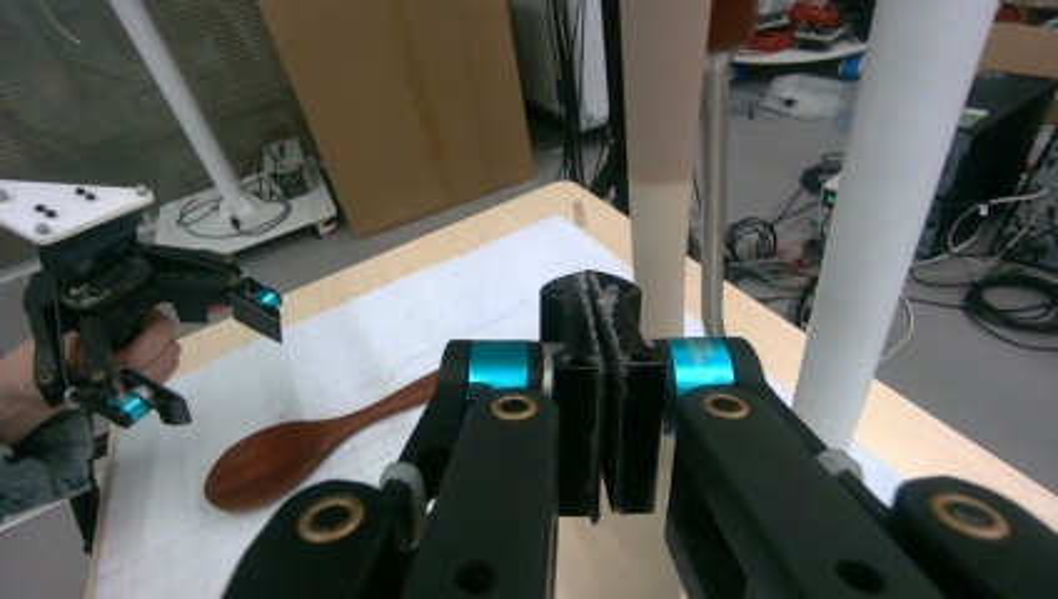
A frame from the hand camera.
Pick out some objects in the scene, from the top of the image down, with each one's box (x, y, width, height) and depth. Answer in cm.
- cardboard box: [260, 0, 274, 237], 182.3 cm
- white pole: [794, 0, 204, 449], 10.4 cm
- white pole: [110, 0, 145, 220], 178.4 cm
- black computer tower: [916, 72, 142, 185], 129.5 cm
- brown wooden spoon: [205, 372, 232, 140], 42.7 cm

